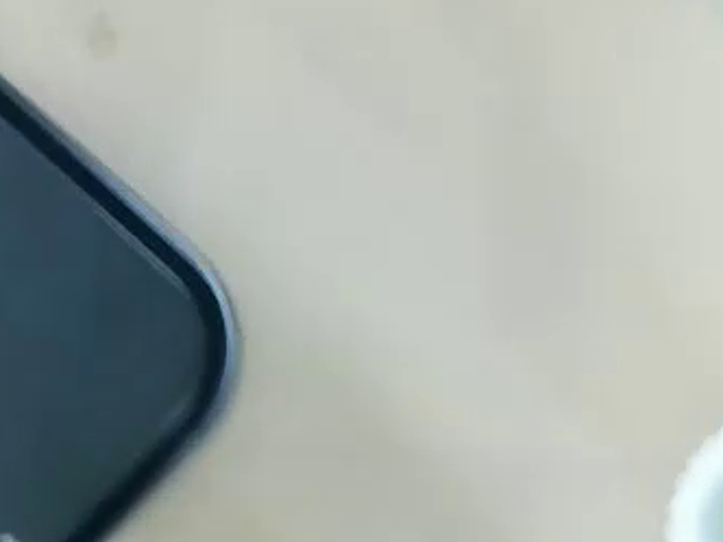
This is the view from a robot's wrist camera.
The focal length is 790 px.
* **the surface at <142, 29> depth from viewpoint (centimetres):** 34.2
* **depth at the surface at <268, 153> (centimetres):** 34.4
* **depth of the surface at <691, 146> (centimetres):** 37.3
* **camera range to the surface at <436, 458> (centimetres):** 34.2
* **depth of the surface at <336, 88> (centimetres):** 35.1
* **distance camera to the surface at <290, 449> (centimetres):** 33.4
